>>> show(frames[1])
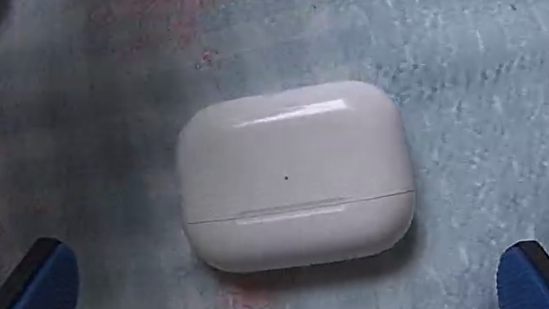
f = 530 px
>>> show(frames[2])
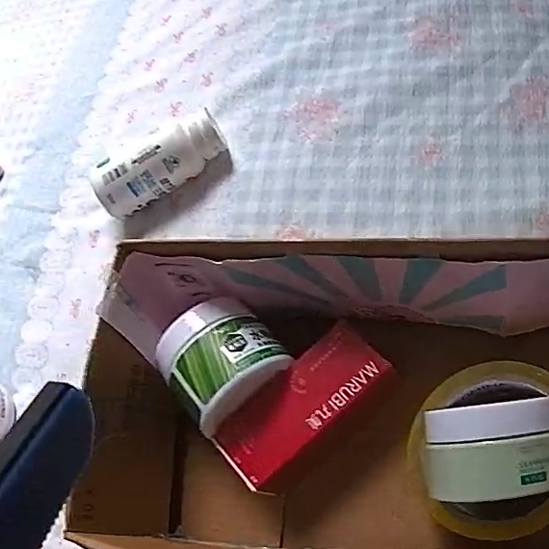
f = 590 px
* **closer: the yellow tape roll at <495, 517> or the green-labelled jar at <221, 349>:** yellow tape roll
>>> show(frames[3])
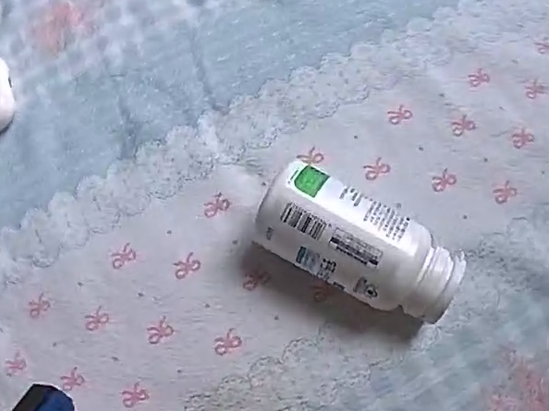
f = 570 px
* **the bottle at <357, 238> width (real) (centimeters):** 4.8
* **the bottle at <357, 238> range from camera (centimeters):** 27.5
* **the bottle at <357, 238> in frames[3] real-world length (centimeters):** 10.7
